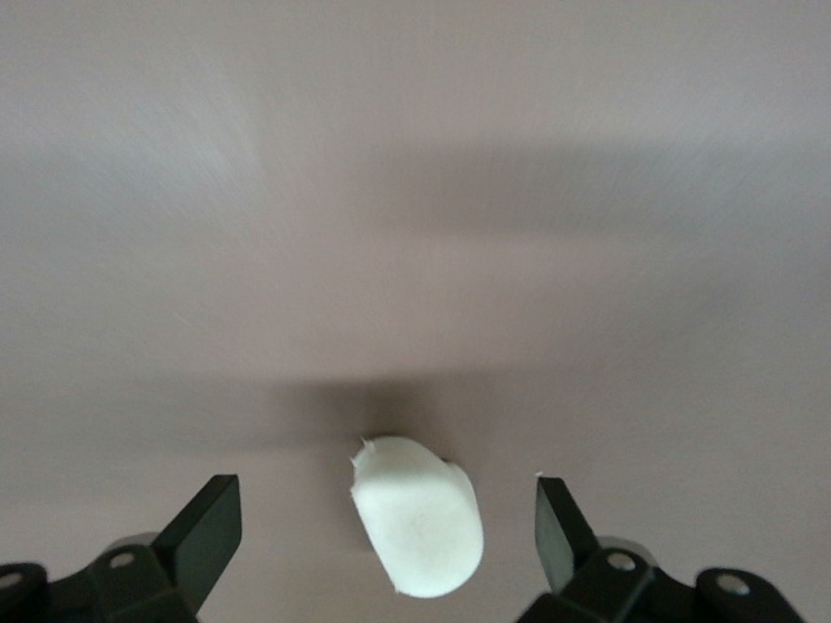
- the bun depth from viewpoint (cm): 18
- gripper opening for the bun (cm): 4
- length (the bun) (cm): 6
